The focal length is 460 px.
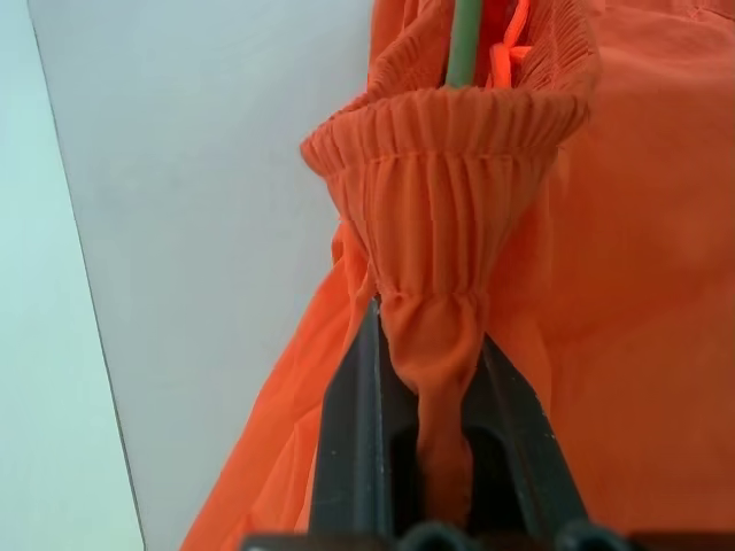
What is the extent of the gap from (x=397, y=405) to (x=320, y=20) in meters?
0.299

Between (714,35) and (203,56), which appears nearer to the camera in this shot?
(714,35)

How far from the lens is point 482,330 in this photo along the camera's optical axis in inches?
2.66

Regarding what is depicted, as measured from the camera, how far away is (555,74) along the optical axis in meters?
0.082

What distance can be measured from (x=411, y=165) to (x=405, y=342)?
0.025 metres

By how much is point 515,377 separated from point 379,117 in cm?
4.2

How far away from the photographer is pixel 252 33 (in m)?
0.311

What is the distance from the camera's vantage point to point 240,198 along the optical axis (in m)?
0.288

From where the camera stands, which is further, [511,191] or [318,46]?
[318,46]

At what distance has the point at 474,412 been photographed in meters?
0.063

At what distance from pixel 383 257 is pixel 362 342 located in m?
0.014

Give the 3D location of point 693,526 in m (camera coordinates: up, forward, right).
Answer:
(-0.076, 0.133, 0.096)

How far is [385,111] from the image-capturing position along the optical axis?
0.197ft

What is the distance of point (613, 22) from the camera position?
184mm

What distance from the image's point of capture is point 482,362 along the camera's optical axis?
0.223ft

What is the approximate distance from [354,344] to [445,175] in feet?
0.093

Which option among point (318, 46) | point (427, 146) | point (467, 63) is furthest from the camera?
point (318, 46)

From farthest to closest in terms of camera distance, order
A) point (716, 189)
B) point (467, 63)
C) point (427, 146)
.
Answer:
point (716, 189)
point (467, 63)
point (427, 146)

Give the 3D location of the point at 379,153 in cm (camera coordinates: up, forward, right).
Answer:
(1.7, 6.3, 0.1)

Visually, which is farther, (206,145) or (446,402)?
(206,145)

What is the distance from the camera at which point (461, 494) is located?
2.52 inches

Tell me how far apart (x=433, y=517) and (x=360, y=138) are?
0.180 ft

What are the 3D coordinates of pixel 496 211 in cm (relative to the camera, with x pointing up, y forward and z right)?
(0.8, 6.2, 1.7)
